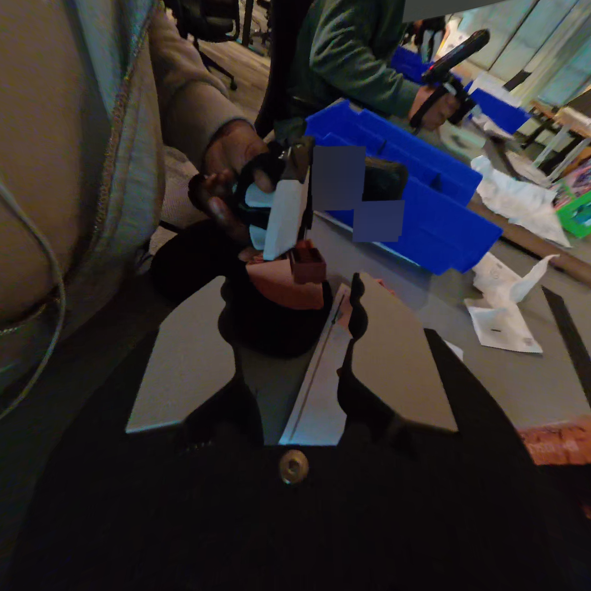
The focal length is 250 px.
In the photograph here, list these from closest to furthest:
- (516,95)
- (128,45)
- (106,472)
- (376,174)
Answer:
(106,472) → (128,45) → (376,174) → (516,95)

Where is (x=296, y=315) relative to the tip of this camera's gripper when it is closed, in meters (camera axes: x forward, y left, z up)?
(0.114, -0.002, -0.031)

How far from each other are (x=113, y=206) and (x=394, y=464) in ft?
0.606

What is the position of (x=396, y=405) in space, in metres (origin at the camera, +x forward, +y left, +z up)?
(0.064, -0.026, -0.029)

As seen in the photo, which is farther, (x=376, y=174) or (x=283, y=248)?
(x=376, y=174)

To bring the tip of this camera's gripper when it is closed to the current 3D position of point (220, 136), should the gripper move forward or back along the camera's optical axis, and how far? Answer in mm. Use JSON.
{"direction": "forward", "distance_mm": 101}

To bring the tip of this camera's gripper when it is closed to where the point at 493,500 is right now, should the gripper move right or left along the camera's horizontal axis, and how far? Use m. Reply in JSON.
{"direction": "right", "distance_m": 0.040}

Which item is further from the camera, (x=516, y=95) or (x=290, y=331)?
(x=516, y=95)

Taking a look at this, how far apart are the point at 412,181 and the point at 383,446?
1.053 feet

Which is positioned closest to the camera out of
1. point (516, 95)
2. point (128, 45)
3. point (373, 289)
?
point (373, 289)

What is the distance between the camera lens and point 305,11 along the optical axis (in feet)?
2.298

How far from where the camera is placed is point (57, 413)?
16.6 centimetres

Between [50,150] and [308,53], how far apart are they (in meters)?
0.860

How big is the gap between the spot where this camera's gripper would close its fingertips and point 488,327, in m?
0.350

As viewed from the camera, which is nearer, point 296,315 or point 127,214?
point 127,214

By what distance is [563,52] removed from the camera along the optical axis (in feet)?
14.837

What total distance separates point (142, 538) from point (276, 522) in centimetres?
2.2

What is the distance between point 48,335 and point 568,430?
37.8cm

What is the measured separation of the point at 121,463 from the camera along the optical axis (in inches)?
2.10

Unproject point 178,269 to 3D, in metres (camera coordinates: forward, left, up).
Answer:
(0.244, 0.116, 0.026)

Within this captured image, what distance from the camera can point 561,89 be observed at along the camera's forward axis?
15.434ft

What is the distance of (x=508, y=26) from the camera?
461.6 cm

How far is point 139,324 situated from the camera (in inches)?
8.47

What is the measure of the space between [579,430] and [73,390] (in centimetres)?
36.7

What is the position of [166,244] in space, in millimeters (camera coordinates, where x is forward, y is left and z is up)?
(253, 132, 52)

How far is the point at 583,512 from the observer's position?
0.160m

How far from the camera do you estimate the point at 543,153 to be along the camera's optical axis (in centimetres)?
89.4
